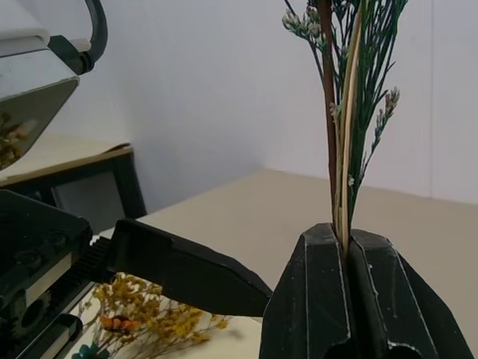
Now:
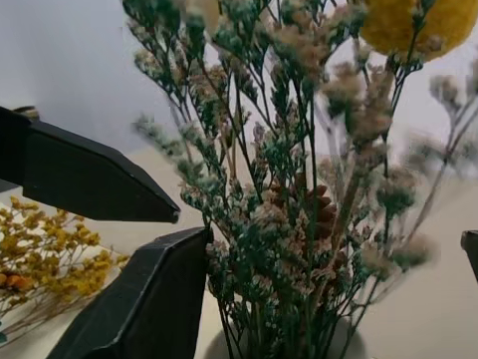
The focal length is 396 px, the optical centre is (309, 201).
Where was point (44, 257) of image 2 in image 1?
[147, 300]
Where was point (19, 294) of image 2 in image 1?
[128, 335]
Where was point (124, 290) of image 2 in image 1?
on the gripper
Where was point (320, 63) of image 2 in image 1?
moved
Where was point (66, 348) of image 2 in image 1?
on the gripper
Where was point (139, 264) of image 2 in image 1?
on the gripper
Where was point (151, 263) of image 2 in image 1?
on the gripper
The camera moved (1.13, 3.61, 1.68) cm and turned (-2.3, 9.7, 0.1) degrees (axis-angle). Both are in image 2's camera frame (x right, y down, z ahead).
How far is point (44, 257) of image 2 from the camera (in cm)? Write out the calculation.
Match in image 1: (147, 300)
Lens distortion: small
Corrected for the turn = (147, 300) rotated by (2.3, -9.7, -0.1) degrees = (64, 292)
Parallax in y = 292 − 257 = 35 px
Pixels from centre = 292 − 201 = 91 px
Depth = (focal length × move down − pixels from centre × move ahead) ÷ parallax = (396 × 3.61 − 91 × 1.68) ÷ 35 = (1429.56 − 152.88) ÷ 35 = 1276.68 ÷ 35 = 36.5 cm
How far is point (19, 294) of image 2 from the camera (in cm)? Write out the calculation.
Match in image 1: (128, 335)
Lens distortion: small
Corrected for the turn = (128, 335) rotated by (2.3, -9.7, -0.1) degrees = (43, 330)
Parallax in y = 330 − 294 = 36 px
Pixels from centre = 330 − 201 = 129 px
Depth = (focal length × move down − pixels from centre × move ahead) ÷ parallax = (396 × 3.61 − 129 × 1.68) ÷ 36 = (1429.56 − 216.72) ÷ 36 = 1212.84 ÷ 36 = 33.7 cm
